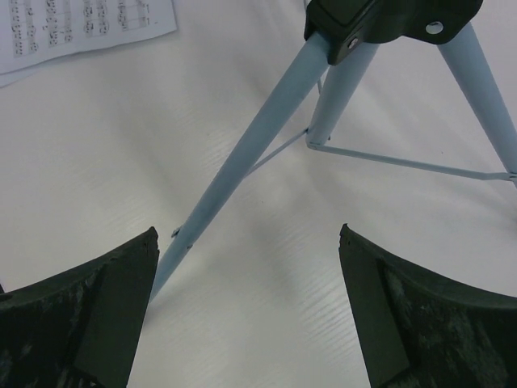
Measured at the fingertips, my distance to the page near (40, 30) is 39 cm.
